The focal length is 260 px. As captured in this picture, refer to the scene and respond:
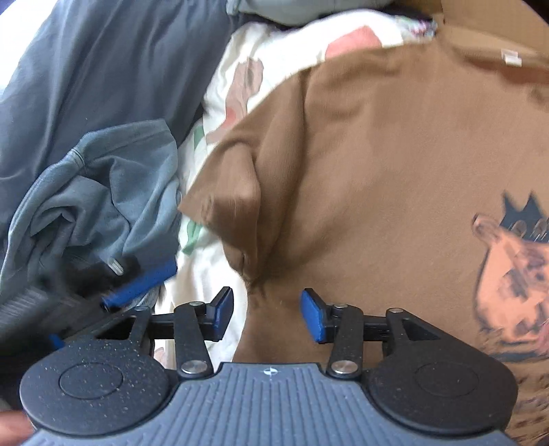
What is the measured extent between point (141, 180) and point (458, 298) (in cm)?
36.0

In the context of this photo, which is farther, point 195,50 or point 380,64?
point 195,50

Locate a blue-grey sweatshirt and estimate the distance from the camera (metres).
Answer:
[103,192], 0.272 metres

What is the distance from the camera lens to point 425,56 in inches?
7.49

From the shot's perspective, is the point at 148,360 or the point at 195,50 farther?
the point at 195,50

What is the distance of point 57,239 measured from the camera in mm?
233

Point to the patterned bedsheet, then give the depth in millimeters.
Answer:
(240,69), 325 millimeters

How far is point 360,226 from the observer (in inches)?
6.58

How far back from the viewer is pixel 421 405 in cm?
3.8

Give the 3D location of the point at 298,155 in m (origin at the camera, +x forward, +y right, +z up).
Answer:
(0.218, 0.024, 0.067)

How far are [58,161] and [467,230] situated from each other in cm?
51.5

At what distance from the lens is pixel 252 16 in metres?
0.335

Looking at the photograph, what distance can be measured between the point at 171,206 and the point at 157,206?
0.022 m

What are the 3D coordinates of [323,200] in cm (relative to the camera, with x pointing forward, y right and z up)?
(19.0, 3.8, 2.3)

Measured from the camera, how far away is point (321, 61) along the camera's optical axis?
0.242 m

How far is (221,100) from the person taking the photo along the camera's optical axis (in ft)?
1.150

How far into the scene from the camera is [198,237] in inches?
9.40

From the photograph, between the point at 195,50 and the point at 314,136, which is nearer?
the point at 314,136

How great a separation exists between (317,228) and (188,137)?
0.322 m
